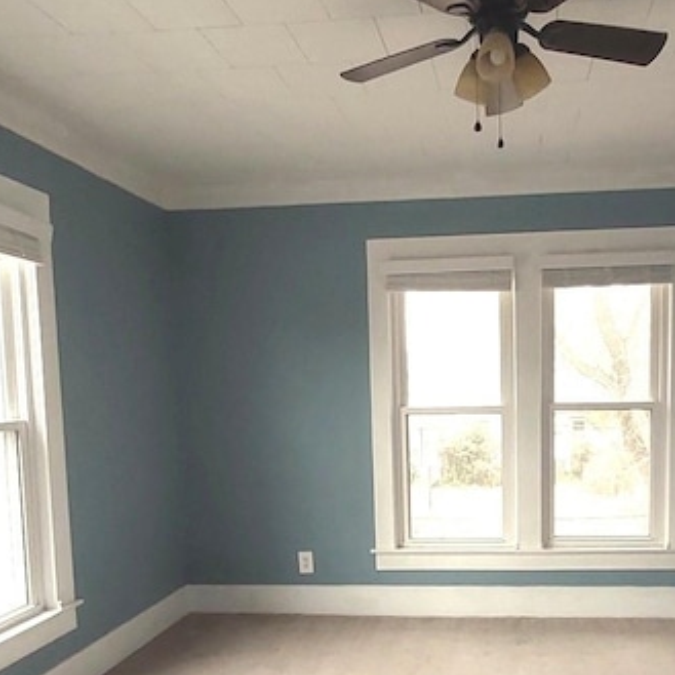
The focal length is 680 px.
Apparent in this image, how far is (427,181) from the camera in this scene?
154 inches

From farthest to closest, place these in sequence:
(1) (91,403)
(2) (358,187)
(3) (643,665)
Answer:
(2) (358,187) > (1) (91,403) > (3) (643,665)

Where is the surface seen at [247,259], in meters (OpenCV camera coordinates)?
(-0.50, -0.42, 4.17)

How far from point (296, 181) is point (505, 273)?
129 centimetres

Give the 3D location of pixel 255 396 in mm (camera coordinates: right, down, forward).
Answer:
(-466, 377, 4126)

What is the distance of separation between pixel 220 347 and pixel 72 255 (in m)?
1.05

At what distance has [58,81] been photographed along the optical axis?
2889mm

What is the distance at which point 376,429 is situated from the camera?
12.9 feet

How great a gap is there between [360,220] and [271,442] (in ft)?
4.56

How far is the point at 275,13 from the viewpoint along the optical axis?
2294 millimetres

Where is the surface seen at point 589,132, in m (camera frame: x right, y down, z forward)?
(1.19, -0.94, 3.19)

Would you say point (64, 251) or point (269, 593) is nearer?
point (64, 251)

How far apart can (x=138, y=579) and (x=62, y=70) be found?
2.39 metres

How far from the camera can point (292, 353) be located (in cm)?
408

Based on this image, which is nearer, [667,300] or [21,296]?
[21,296]

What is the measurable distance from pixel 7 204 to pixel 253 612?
2.51 metres

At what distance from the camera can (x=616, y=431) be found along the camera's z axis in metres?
3.66

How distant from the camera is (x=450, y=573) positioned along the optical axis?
3.76 metres

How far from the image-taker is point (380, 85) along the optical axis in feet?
9.05

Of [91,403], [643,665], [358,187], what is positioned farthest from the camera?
[358,187]

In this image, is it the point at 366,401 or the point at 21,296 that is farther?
the point at 366,401

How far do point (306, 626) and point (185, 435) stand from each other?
4.43 ft

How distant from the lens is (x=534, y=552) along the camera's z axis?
3626 mm
